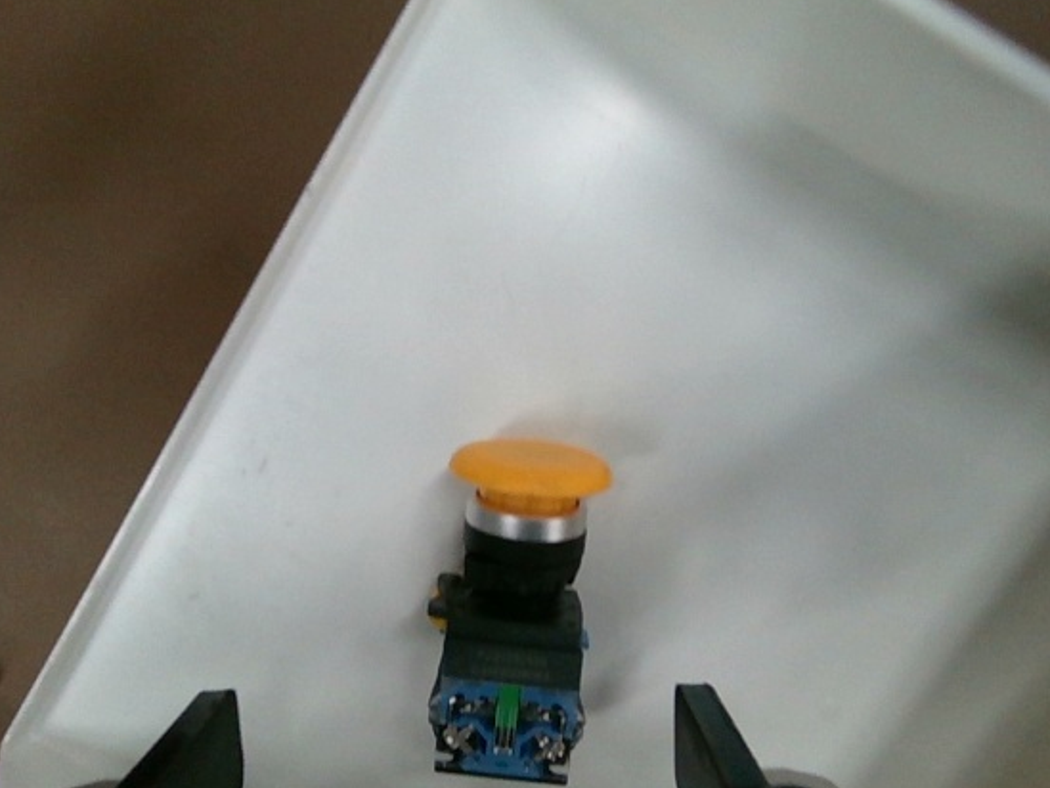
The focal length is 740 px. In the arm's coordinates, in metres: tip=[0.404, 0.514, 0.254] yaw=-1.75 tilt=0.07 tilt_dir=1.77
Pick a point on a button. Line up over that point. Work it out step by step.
Button: pixel (526, 544)
Going straight down, the gripper lands at: (463, 681)
Offset right in the image ≈ 0.015 m
Offset up in the image ≈ 0.031 m
Image right, in the arm's axes = (cos(yaw), sin(yaw)) = (cos(-1.75), sin(-1.75)) = (-0.178, -0.984)
Image up, in the arm's axes = (-sin(yaw), cos(yaw)) = (0.984, -0.178)
Move = offset right · image right + offset up · image up = 0.015 · (-0.178, -0.984) + 0.031 · (0.984, -0.178) = (0.028, -0.020) m
New position = tip + move = (0.404, 0.514) + (0.028, -0.020) = (0.432, 0.494) m
Length of the move = √(0.028² + (-0.020)²) = 0.034 m
Lined up to begin with (within 0.02 m)? 0.034 ≥ 0.02, so no
